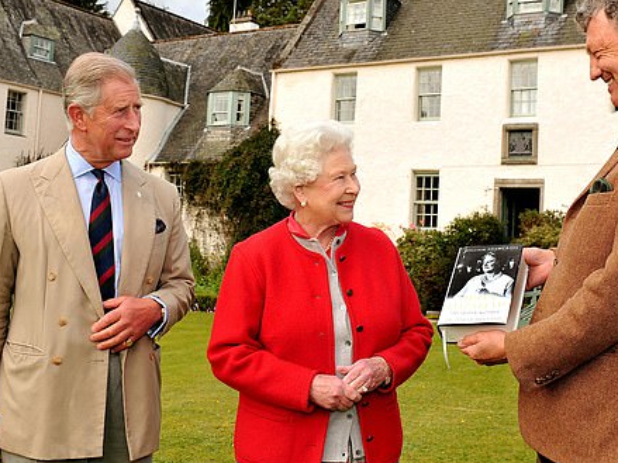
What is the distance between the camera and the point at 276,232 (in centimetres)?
315

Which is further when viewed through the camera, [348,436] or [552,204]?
[552,204]

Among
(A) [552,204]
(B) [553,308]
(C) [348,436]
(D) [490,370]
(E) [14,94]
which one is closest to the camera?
(B) [553,308]

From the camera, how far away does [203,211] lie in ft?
77.6

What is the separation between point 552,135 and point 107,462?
17811 millimetres

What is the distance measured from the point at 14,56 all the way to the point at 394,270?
26387 mm

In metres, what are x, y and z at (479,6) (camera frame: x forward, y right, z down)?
(21.34, 4.59, -6.08)

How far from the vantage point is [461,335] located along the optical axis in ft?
8.57

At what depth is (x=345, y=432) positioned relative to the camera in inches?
117

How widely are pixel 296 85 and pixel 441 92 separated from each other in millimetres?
4461

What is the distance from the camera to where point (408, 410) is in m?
7.80

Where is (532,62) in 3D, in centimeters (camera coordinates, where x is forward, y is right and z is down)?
(1978, 560, -423)

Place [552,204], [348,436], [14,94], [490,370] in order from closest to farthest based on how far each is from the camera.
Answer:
[348,436]
[490,370]
[552,204]
[14,94]

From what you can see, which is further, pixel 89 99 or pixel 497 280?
pixel 89 99

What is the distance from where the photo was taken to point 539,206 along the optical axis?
1946 centimetres

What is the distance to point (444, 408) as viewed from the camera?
7903 millimetres

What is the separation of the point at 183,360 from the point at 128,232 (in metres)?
7.49

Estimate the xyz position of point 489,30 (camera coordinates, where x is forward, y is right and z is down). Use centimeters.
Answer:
(2063, 470, -525)

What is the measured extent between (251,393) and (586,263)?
1.27m

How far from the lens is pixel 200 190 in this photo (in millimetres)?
23845

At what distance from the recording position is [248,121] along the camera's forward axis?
25.0 m

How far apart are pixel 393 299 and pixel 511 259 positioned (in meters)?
0.61

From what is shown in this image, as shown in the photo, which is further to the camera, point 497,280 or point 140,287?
point 140,287
